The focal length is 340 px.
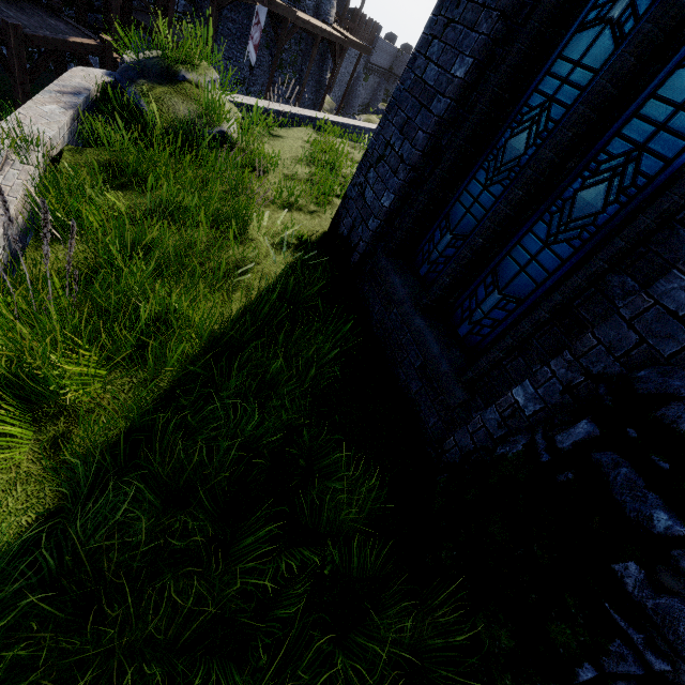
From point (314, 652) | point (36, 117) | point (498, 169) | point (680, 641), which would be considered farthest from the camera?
point (36, 117)

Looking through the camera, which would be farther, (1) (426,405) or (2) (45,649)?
(1) (426,405)

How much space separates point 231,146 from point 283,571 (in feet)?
23.9

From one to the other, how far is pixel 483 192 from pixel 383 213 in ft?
4.42

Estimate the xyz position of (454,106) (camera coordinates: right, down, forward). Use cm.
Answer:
(122, -257, 374)

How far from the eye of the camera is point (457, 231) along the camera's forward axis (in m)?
3.82

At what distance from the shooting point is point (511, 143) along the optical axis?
131 inches

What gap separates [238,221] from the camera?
498 centimetres

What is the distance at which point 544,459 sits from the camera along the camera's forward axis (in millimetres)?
2275

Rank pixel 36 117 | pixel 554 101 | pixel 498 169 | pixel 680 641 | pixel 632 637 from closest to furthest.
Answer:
pixel 680 641 → pixel 632 637 → pixel 554 101 → pixel 498 169 → pixel 36 117

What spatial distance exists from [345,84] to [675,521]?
169 ft

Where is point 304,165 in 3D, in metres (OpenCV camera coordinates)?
(-0.90, -4.20, 8.12)

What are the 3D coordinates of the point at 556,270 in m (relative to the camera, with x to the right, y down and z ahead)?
(1.79, -0.61, 2.88)

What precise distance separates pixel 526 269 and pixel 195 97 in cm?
680

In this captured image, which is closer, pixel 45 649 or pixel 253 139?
pixel 45 649

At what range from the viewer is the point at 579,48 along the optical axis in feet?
9.33

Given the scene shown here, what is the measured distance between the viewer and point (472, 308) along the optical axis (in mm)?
3574

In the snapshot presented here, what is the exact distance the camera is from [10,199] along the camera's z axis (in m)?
3.71

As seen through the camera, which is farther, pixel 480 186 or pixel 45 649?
pixel 480 186

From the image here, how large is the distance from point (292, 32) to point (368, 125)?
1045cm

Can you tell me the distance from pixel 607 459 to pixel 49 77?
22170 mm

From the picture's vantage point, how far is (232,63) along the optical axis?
20.0 metres

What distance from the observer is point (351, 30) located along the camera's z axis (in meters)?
34.2
